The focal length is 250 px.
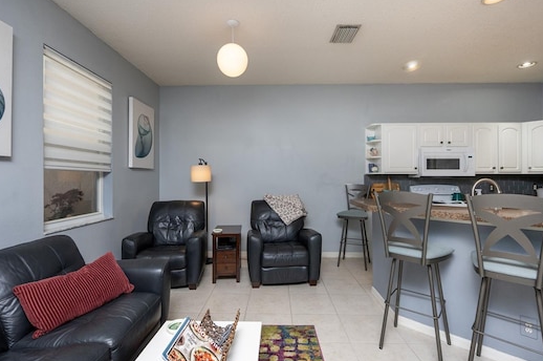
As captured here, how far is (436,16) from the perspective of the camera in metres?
2.29

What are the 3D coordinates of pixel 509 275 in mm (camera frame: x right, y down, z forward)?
(1382, 546, 1475)

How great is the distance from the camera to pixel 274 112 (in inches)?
166

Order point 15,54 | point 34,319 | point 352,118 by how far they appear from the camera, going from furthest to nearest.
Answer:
point 352,118, point 15,54, point 34,319

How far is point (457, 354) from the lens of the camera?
6.30 feet

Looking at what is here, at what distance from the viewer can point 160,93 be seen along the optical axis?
4223mm

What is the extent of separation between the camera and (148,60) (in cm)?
324

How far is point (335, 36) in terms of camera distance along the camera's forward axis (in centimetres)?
262

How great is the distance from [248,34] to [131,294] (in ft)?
8.49

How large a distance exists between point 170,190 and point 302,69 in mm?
2837

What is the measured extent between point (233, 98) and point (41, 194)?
2.90 m

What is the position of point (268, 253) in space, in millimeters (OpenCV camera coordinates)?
(-29, 878, 3101)

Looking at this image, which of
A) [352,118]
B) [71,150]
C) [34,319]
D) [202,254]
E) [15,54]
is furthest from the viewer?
[352,118]

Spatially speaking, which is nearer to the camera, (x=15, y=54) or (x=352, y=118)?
(x=15, y=54)

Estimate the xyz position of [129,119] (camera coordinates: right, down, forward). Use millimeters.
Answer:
(-1831, -798, 3275)

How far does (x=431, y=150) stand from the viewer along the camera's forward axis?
3.75 metres

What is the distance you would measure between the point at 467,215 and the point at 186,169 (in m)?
3.77

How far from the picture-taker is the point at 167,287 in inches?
84.8

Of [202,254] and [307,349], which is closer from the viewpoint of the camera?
[307,349]

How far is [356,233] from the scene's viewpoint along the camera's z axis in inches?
165

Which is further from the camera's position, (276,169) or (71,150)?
(276,169)

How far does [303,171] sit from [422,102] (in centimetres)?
229

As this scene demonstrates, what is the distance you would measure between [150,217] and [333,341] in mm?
2714
